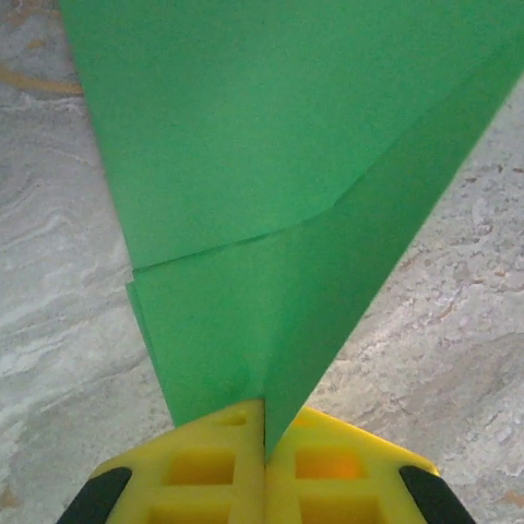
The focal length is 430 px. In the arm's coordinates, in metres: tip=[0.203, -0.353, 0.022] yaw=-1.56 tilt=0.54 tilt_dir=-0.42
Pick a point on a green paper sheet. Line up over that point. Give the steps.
Green paper sheet: pixel (284, 139)
Going straight down, the gripper lands at: (256, 415)
Gap right in the picture ≈ 0.007 m
Gap up in the picture ≈ 0.064 m
Picture right, in the arm's axes = (cos(yaw), sin(yaw)) = (cos(-1.56), sin(-1.56)) = (0.011, -1.000)
Picture up, in the arm's axes = (-sin(yaw), cos(yaw)) = (1.000, 0.011)
Move = gap right × picture right + gap up × picture up = 0.007 × (0.011, -1.000) + 0.064 × (1.000, 0.011) = (0.064, -0.006) m
Target = tip + move = (0.203, -0.353) + (0.064, -0.006) = (0.267, -0.359) m
Length of the move = √(0.064² + (-0.006)²) = 0.064 m
Lined up already (within 0.02 m)? 0.064 ≥ 0.02, so no
